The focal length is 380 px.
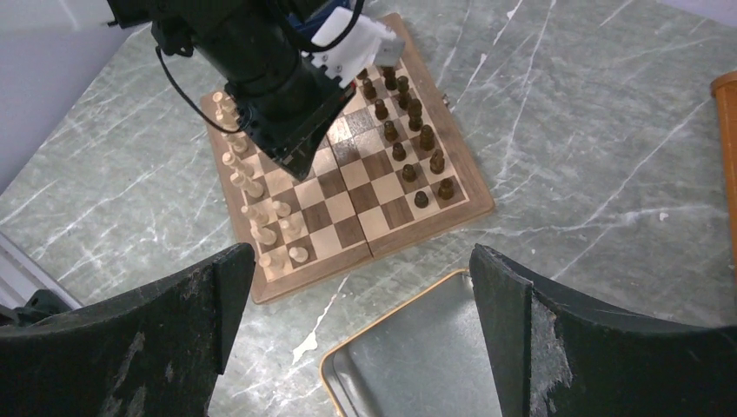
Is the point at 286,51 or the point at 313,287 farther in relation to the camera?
the point at 313,287

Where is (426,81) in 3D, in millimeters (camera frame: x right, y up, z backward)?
(62, 153, -458)

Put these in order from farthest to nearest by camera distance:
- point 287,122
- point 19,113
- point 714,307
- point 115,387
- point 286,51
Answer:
point 19,113
point 714,307
point 287,122
point 286,51
point 115,387

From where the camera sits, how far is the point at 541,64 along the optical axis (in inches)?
18.40

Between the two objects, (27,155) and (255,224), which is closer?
(255,224)

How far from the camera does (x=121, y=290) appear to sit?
1.559ft

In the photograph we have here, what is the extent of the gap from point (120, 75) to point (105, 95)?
0.039 metres

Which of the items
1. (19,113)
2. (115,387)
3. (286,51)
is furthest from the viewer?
(19,113)

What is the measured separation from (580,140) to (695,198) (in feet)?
0.430

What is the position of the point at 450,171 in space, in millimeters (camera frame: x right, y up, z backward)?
(84, 39, -424)

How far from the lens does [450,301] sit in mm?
406

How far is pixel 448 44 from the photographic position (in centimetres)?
49.5

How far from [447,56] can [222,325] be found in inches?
18.12

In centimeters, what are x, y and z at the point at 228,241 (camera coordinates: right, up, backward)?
(-18.4, -4.3, -47.0)

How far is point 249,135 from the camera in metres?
0.334

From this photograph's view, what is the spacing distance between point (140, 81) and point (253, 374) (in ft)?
1.491

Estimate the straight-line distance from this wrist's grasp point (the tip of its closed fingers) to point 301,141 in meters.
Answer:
0.207

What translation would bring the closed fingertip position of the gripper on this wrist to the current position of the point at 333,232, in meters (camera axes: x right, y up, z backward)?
(-0.042, -0.010, -0.276)

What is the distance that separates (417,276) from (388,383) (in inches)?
4.56

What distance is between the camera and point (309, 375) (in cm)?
41.3

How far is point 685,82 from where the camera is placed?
17.09 inches

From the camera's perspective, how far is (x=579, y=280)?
397 mm

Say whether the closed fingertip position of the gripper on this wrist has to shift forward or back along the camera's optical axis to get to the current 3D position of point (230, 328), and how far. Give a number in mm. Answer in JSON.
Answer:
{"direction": "back", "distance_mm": 23}

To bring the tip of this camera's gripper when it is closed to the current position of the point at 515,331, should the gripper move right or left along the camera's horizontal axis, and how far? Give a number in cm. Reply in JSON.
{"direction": "right", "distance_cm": 4.3}

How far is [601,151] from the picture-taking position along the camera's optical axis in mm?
429

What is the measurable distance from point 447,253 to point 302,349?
0.196 meters

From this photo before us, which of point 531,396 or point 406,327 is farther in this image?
point 406,327
